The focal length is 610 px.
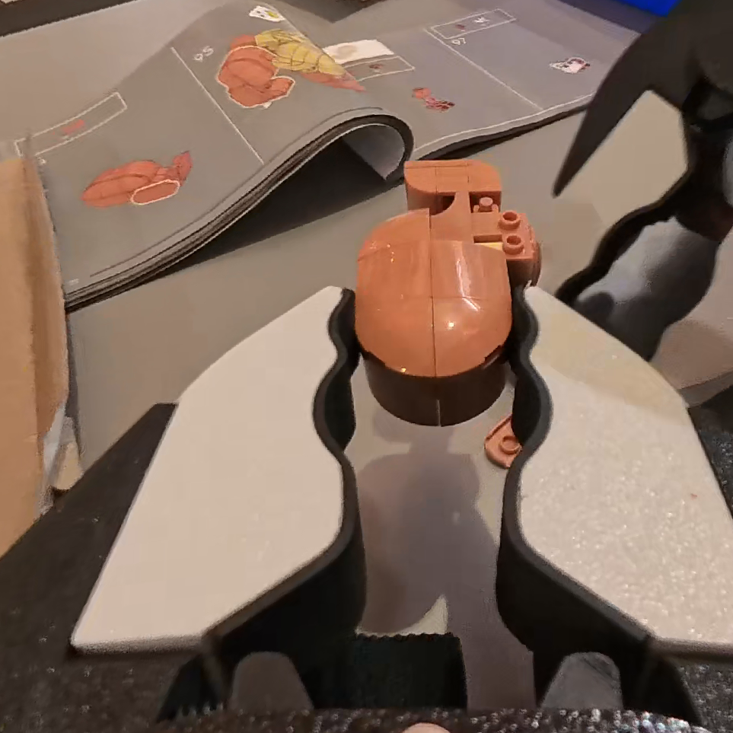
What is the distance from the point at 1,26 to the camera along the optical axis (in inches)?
15.93

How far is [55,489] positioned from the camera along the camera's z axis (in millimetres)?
186

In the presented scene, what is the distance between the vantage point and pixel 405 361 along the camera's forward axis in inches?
4.55

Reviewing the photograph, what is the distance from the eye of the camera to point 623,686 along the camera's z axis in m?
0.063

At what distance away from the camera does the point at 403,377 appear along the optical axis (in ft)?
0.382

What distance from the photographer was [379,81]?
1.078 feet

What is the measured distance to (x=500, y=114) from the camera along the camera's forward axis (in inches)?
12.24

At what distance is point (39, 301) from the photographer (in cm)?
23.3
